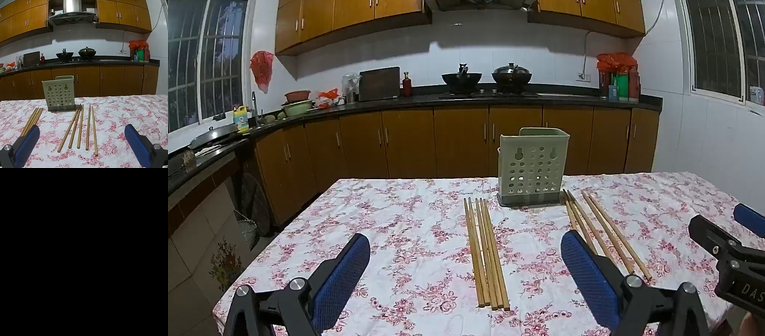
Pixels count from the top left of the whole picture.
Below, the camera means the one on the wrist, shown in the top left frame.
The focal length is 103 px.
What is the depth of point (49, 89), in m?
0.423
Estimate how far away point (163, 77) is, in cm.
141.3
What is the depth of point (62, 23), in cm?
162.7
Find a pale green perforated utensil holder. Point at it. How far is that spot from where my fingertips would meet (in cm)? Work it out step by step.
Where the fingertips would meet: at (83, 125), depth ≈ 12.9 cm
Pale green perforated utensil holder: at (59, 93), depth ≈ 43.4 cm
Forward = object depth − fingertip depth = 43.4 − 12.9 = 30.5 cm
Right of the fingertips ≈ -10.1 cm
Down from the fingertips ≈ -5.2 cm
Total distance = √(forward² + right² + down²) = √(30.5² + (-10.1)² + (-5.2)²) = 32.5 cm
